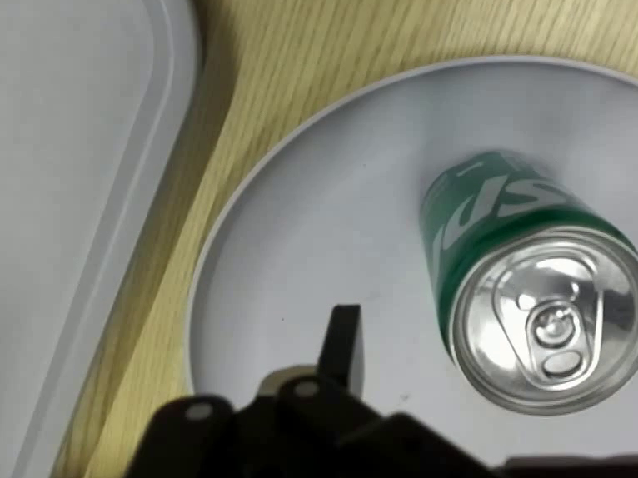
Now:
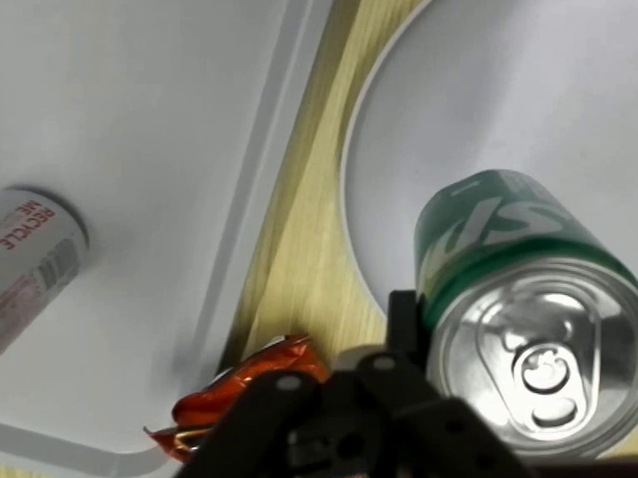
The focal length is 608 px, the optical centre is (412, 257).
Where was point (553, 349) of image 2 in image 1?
moved
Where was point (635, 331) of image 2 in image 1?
moved
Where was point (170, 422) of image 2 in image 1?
out of view
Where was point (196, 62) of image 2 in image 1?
[21, 183]
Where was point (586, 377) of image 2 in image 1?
moved
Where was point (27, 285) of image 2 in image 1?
out of view
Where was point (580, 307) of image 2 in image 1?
moved
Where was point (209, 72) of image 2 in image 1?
[36, 195]
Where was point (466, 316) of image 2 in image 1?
moved
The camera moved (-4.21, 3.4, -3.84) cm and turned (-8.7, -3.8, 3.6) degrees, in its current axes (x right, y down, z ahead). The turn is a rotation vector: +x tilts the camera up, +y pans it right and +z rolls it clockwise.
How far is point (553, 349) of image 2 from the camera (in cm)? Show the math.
In image 1: it moved, so can't triangulate
Estimated depth ≈ 14.3 cm
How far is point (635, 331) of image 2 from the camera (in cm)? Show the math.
In image 1: it moved, so can't triangulate
Estimated depth ≈ 14.0 cm
